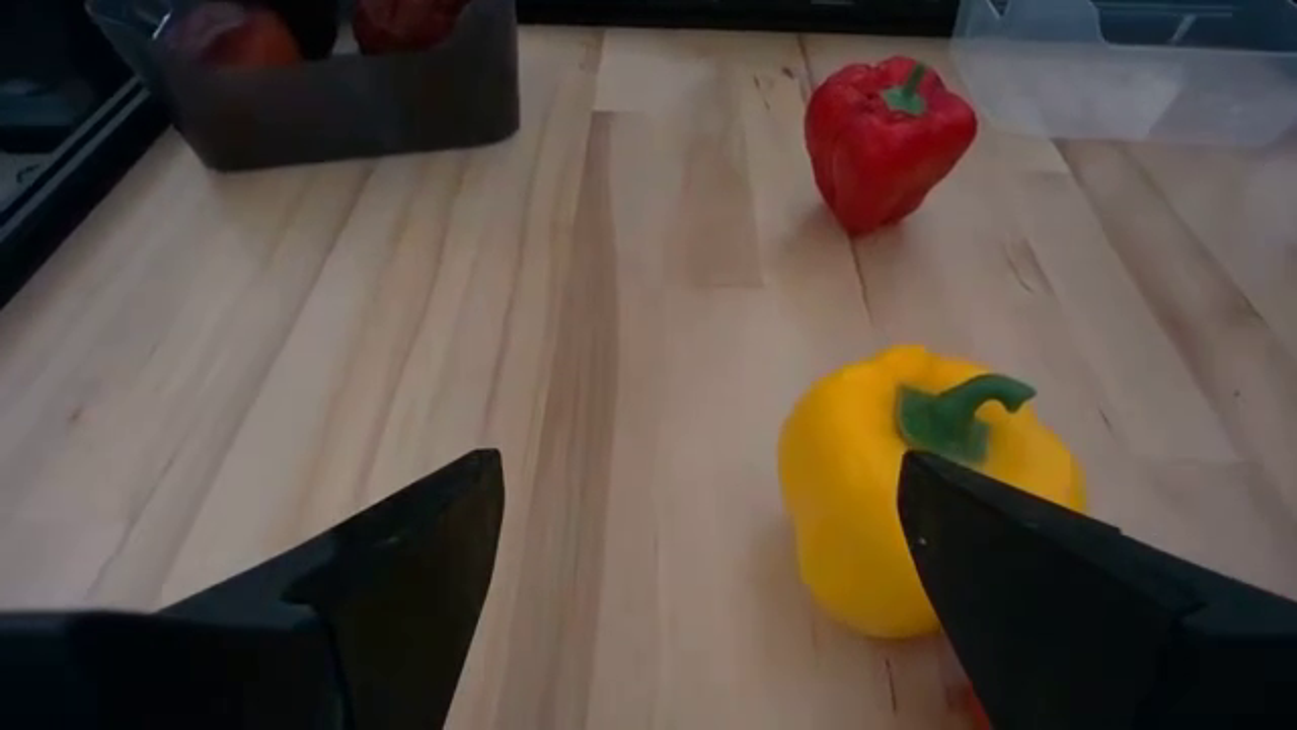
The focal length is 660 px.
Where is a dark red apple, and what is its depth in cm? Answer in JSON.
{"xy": [227, 33], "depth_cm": 32.2}
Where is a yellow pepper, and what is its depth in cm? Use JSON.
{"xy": [902, 402], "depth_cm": 17.2}
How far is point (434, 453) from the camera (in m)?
0.25
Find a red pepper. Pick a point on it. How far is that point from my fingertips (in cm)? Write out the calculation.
Where the fingertips would meet: at (713, 486), depth ≈ 11.0 cm
Red pepper: at (888, 122), depth ≈ 27.8 cm
Ahead = object depth - fingertip depth = 27.8 - 11.0 = 16.8 cm
Right of the fingertips ≈ 9.0 cm
Down from the fingertips ≈ -12.5 cm
Straight-line distance = sqrt(ahead^2 + right^2 + down^2) = sqrt(16.8^2 + 9.0^2 + (-12.5)^2) = 22.8 cm
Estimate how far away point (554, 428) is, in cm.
25.5
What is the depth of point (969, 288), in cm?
30.9
